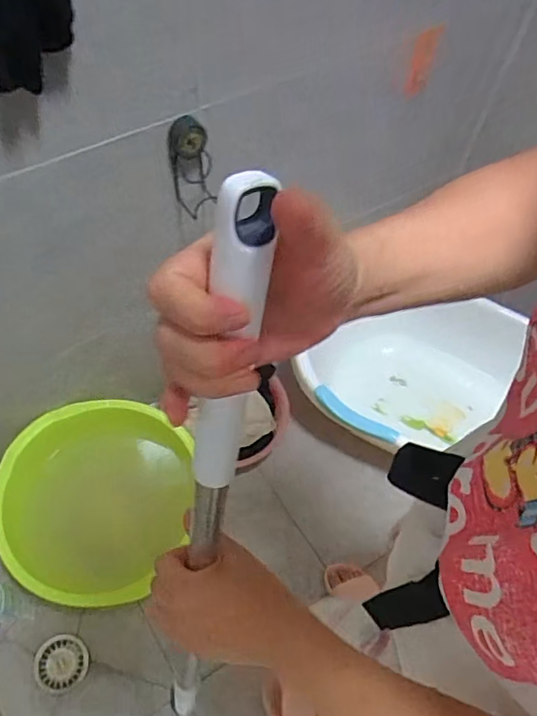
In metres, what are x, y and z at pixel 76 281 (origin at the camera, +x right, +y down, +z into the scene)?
(-0.335, -0.130, 0.911)

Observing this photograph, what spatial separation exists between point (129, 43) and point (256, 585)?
712 mm

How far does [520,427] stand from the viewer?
31.6 centimetres

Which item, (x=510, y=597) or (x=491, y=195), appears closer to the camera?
(x=510, y=597)

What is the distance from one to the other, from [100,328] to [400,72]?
77.0 centimetres

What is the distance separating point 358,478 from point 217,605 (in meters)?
0.983

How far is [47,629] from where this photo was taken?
107.7cm

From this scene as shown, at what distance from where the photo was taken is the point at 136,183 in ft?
2.798

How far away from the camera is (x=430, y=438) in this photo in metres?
1.365

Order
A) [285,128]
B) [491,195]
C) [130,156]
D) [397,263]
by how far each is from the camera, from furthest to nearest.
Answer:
[285,128] → [130,156] → [491,195] → [397,263]

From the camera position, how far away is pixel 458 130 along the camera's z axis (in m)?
1.293

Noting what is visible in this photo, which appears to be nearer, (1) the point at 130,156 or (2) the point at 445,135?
(1) the point at 130,156

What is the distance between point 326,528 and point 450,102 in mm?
998

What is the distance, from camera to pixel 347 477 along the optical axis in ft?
4.239

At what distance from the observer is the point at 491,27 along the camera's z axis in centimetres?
113.6

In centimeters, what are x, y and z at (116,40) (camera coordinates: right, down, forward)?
(-20.1, -41.3, 71.2)

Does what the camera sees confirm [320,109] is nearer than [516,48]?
Yes

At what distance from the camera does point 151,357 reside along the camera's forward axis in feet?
3.922

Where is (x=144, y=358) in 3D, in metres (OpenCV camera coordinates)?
(-0.287, 0.006, 1.199)

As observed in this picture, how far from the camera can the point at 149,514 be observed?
121.5 centimetres

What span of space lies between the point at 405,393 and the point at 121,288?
2.716ft

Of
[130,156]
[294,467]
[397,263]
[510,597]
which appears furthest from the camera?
[294,467]

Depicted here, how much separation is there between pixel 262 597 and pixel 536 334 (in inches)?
9.55
